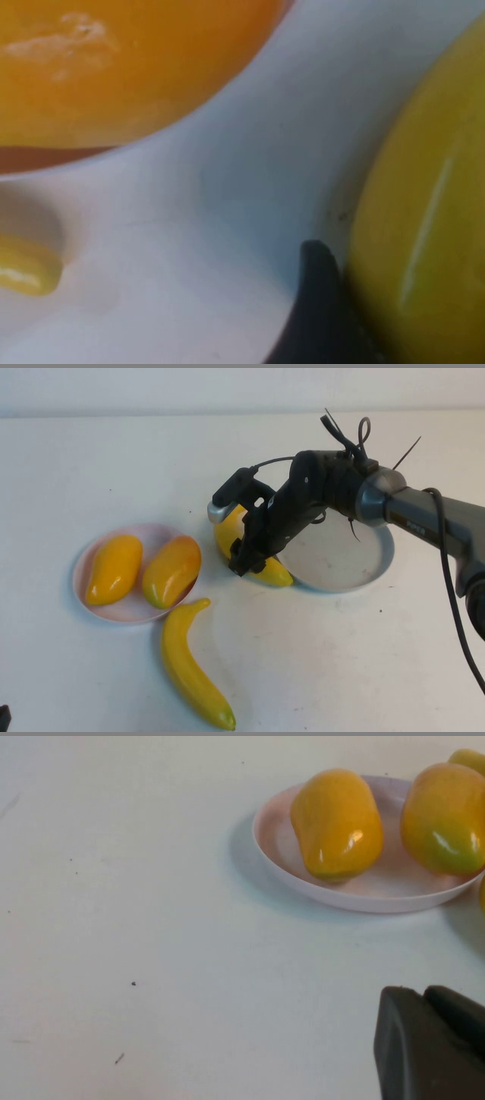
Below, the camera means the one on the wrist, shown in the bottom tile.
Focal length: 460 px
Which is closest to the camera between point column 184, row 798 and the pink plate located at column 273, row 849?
the pink plate located at column 273, row 849

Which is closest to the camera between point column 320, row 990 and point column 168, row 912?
point column 320, row 990

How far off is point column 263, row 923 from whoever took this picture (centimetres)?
31.9 centimeters

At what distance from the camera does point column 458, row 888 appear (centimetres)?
30.7 centimeters

